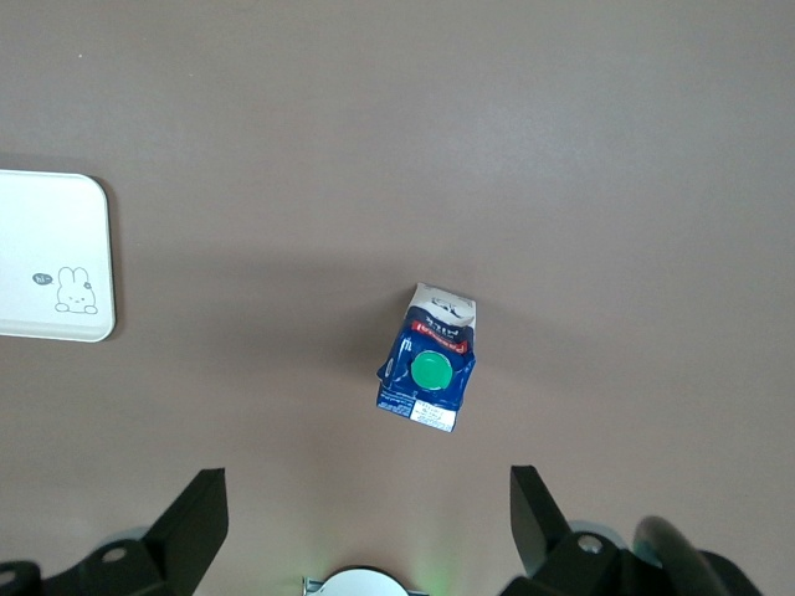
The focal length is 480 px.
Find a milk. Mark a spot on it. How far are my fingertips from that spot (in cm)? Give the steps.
Where the fingertips would meet: at (368, 474), depth: about 16.4 cm
Milk: at (427, 361), depth: about 40.6 cm
Ahead = object depth - fingertip depth = 40.6 - 16.4 = 24.2 cm
Right of the fingertips: about 3.4 cm
Down from the fingertips: about -0.7 cm
Distance = sqrt(ahead^2 + right^2 + down^2) = sqrt(24.2^2 + 3.4^2 + (-0.7)^2) = 24.4 cm
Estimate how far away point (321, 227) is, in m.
0.595
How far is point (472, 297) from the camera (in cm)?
59.7
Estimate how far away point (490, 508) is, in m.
0.657
